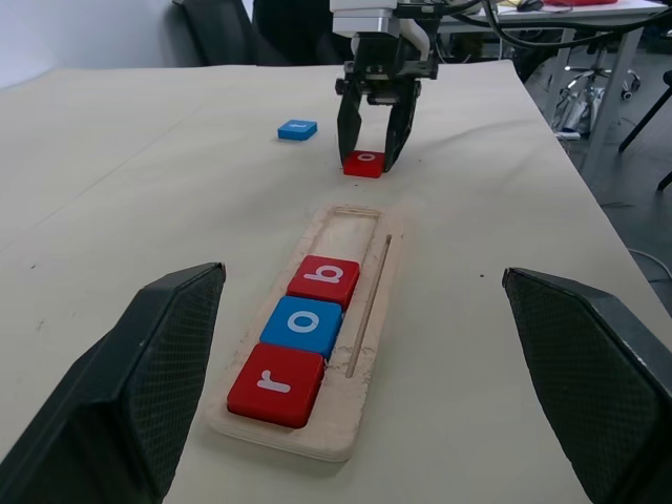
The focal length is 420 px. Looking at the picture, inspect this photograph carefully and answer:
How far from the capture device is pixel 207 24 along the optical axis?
1151 mm

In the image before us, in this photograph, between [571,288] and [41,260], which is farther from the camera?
[41,260]

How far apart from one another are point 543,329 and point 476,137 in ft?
1.085

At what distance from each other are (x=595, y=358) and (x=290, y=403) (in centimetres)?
10.3

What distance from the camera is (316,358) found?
0.161m

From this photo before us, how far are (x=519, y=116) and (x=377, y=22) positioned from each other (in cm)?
22.8

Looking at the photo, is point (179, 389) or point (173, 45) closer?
point (179, 389)

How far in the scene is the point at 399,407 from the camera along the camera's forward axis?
0.507 ft

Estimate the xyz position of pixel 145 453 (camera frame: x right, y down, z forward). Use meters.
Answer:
(-0.028, 0.030, 0.061)

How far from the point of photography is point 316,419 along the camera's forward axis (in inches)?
5.65

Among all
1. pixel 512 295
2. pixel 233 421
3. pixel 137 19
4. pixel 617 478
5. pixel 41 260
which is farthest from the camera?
pixel 137 19

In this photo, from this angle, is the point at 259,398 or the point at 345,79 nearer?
the point at 259,398

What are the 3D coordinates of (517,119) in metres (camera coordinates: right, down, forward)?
(0.186, -0.139, 0.419)

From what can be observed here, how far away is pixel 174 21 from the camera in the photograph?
1078 mm

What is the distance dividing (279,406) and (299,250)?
106 millimetres

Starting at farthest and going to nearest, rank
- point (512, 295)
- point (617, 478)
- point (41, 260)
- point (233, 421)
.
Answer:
point (41, 260)
point (233, 421)
point (512, 295)
point (617, 478)

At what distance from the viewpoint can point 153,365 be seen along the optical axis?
6.3 cm

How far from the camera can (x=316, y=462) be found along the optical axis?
13.9cm

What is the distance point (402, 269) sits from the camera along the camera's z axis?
22.4 centimetres

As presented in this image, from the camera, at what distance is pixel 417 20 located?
287 mm

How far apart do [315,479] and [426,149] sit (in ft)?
0.957

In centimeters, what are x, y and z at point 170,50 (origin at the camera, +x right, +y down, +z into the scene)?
(-43.6, -54.0, 108.1)

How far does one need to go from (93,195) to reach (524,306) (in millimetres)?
334
